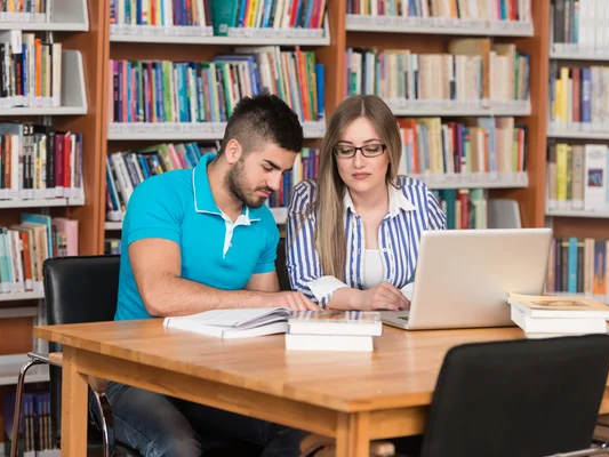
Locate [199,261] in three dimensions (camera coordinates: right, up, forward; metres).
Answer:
(-0.28, -0.09, 4.49)

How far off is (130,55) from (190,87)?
1.30ft

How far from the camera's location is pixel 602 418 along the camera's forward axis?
3.57 meters

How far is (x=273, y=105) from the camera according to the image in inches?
180

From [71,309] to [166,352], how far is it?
3.67 ft

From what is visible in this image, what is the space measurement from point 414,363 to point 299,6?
3.60 m

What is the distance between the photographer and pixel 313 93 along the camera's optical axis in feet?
22.4

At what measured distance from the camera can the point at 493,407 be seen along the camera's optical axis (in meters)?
2.99

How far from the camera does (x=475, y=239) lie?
3.76m

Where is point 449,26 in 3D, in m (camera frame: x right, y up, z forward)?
(0.62, 0.86, 7.26)

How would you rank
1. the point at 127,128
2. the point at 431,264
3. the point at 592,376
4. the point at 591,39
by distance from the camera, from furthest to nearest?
the point at 591,39
the point at 127,128
the point at 431,264
the point at 592,376

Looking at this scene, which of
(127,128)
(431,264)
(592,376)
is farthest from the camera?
(127,128)

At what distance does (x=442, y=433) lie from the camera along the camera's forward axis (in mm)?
2940

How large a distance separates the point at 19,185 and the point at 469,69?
2241 mm

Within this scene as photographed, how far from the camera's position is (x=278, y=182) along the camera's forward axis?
455 centimetres

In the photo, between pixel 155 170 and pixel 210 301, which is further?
pixel 155 170

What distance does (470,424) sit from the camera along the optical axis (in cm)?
297

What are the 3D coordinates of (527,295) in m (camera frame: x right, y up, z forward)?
(0.53, -0.16, 4.00)

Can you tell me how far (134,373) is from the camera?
11.6ft

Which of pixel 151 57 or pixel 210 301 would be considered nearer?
pixel 210 301

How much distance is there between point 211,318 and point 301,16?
124 inches

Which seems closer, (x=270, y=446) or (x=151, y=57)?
(x=270, y=446)

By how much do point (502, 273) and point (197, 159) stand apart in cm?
284
